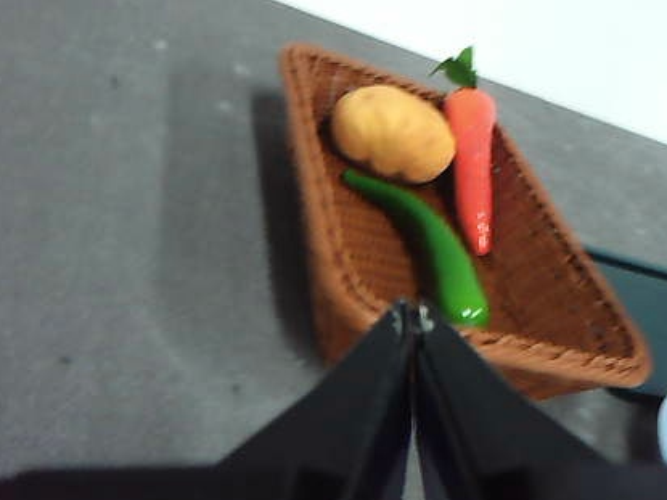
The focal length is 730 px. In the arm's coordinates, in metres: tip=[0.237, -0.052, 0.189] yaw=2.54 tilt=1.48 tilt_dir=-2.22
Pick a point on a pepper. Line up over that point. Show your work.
Pepper: pixel (444, 250)
Spot straight below the gripper: below the picture
Error right in the picture ≈ 0.083 m
Error up in the picture ≈ 0.262 m
Picture right, in the arm's axes = (cos(yaw), sin(yaw)) = (cos(2.54), sin(2.54)) = (-0.824, 0.566)
Picture up, in the arm's axes = (-sin(yaw), cos(yaw)) = (-0.566, -0.824)
Move = error right × picture right + error up × picture up = 0.083 × (-0.824, 0.566) + 0.262 × (-0.566, -0.824) = (-0.217, -0.169) m
Target = tip + move = (0.237, -0.052) + (-0.217, -0.169) = (0.020, -0.221) m
Distance to move = √((-0.217)² + (-0.169)²) = 0.275 m
Lined up to begin with (within 0.02 m)? 0.275 ≥ 0.02, so no
